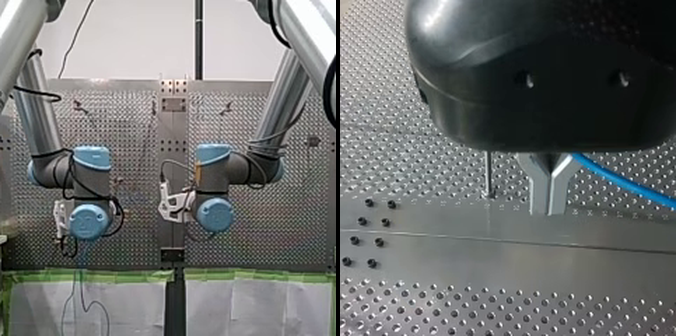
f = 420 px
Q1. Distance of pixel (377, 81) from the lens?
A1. 766 mm

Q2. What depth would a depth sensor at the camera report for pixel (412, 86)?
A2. 759 mm

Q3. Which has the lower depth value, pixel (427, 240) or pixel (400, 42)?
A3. pixel (427, 240)

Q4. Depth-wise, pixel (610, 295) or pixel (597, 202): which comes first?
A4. pixel (610, 295)

